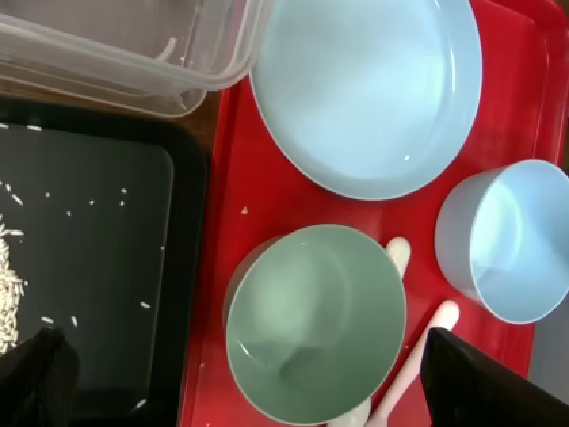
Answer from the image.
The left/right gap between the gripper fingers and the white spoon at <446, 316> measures 153 mm right.
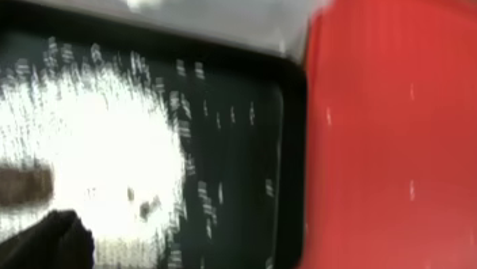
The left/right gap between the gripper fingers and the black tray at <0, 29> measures 241 mm left.
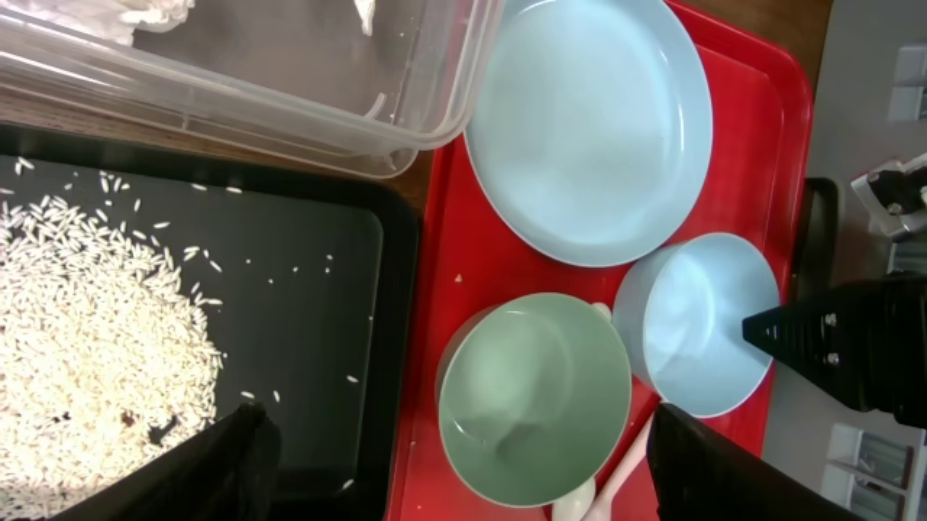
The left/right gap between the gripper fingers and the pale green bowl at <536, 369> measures 47 mm right.
